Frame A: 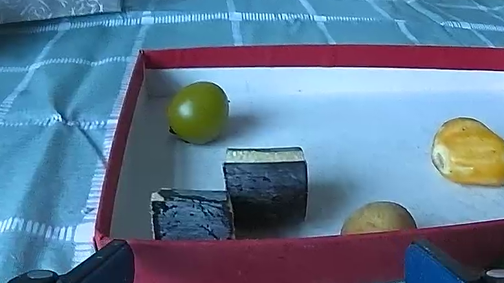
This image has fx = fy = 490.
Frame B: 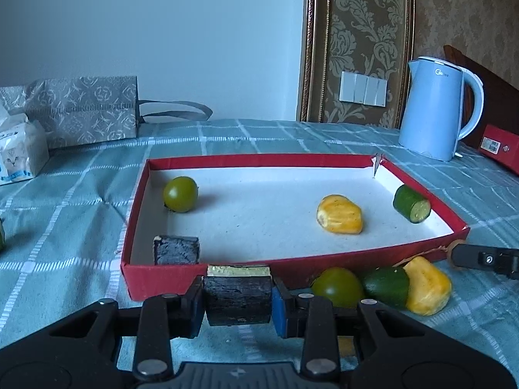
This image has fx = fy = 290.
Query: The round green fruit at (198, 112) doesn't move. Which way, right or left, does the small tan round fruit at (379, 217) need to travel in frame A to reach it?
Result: left
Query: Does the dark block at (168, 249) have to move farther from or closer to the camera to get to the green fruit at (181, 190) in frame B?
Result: farther
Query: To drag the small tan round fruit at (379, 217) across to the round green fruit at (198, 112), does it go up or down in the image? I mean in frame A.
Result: up
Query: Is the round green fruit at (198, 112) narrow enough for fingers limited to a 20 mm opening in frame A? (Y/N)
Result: N.
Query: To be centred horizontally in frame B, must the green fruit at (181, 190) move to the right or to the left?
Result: right
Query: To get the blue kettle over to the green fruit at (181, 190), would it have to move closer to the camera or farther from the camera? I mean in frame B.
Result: closer
